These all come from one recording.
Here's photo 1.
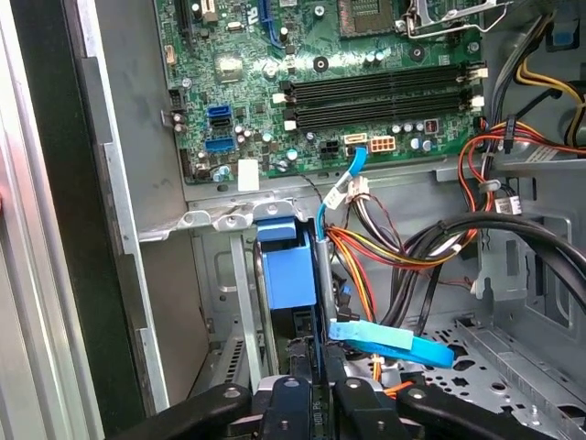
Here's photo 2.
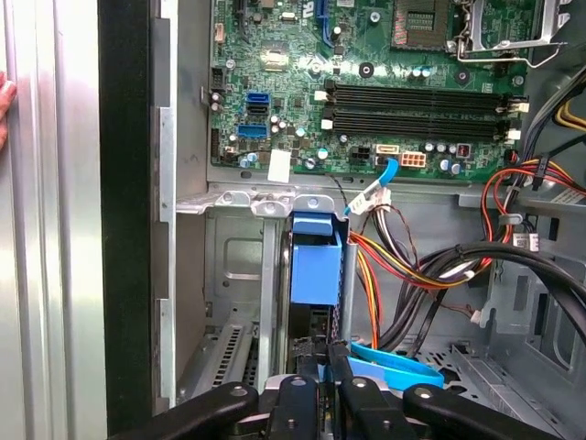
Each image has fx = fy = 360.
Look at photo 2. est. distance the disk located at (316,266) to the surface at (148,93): 3.7 inches
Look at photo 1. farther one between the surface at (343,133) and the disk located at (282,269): The surface at (343,133)
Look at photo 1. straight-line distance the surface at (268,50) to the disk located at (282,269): 7.8 inches
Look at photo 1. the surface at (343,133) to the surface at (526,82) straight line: 5.2 inches
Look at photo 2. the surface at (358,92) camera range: 11.0 inches
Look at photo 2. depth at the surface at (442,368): 11.5 inches
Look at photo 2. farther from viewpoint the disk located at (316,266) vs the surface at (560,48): The surface at (560,48)
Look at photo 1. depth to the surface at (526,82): 10.0 inches
